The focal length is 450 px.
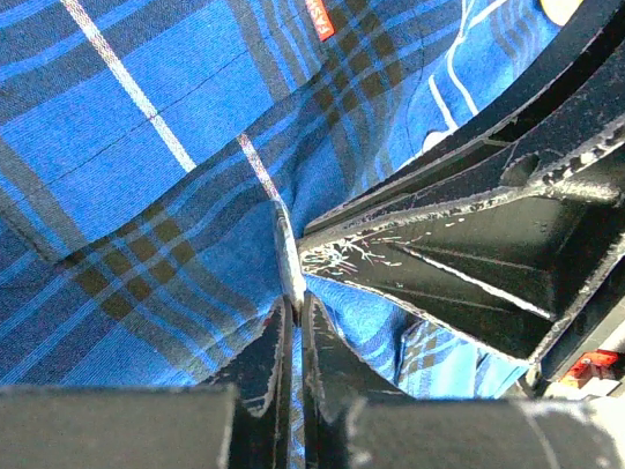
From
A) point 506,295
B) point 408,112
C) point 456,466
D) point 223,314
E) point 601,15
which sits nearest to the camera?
point 456,466

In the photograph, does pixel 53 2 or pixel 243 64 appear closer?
pixel 53 2

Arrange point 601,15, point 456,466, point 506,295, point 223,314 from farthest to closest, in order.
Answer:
point 223,314 → point 506,295 → point 601,15 → point 456,466

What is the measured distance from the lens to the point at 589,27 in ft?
0.35

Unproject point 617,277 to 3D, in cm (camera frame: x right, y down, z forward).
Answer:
(6.9, 1.0, 10.3)

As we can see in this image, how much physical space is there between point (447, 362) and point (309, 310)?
11.6 cm

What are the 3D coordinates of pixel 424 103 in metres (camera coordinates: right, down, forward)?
(0.049, -0.058, 0.204)

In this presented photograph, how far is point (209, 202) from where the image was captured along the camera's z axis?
0.14 m

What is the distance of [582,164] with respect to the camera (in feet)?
0.29

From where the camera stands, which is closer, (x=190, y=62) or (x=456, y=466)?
(x=456, y=466)

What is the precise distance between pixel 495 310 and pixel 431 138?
0.10 metres

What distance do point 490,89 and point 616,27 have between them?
128mm

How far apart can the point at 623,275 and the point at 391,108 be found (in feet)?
0.35

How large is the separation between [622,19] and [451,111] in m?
0.11

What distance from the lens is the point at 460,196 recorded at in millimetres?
109

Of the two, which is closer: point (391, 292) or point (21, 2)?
point (21, 2)

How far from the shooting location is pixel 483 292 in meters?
0.13

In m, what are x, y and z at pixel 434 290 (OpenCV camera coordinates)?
(0.037, 0.017, 0.140)

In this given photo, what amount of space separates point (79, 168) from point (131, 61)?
31 millimetres

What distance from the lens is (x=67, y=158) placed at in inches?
4.42

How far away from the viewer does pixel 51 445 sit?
3.0 cm

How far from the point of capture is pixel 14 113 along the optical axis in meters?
0.10

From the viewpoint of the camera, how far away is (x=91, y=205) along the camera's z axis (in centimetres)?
11.8
